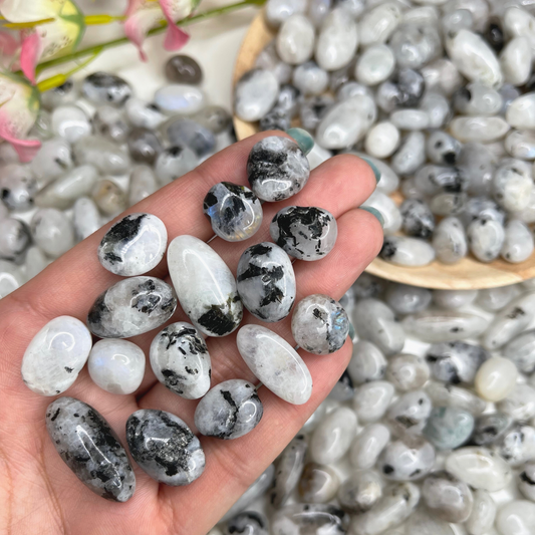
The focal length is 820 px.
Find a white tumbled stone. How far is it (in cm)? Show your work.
Location: (56, 355)
Opposite edges: (33, 390), (79, 320)
Size in the image = √((79 − 33)² + (390 − 320)²) = 84 px
Physical size ≈ 2.3 cm
Distance from the camera = focal length × physical size / size in the image = 820 × 2.3 / 84 = 22.5 cm
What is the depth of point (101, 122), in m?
0.333
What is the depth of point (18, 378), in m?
0.234
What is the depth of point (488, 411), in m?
0.292
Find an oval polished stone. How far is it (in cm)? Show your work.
Location: (90, 449)
Opposite edges: (54, 400), (128, 499)
Size in the image = √((128 − 54)² + (499 − 400)²) = 124 px
Physical size ≈ 3.3 cm
Distance from the camera = focal length × physical size / size in the image = 820 × 3.3 / 124 = 21.8 cm
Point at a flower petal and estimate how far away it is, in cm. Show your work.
Location: (30, 54)
Opposite edges: (28, 78), (33, 32)
Size in the image = √((33 − 28)² + (78 − 32)²) = 46 px
Physical size ≈ 1.5 cm
Distance from the camera = focal length × physical size / size in the image = 820 × 1.5 / 46 = 26.7 cm
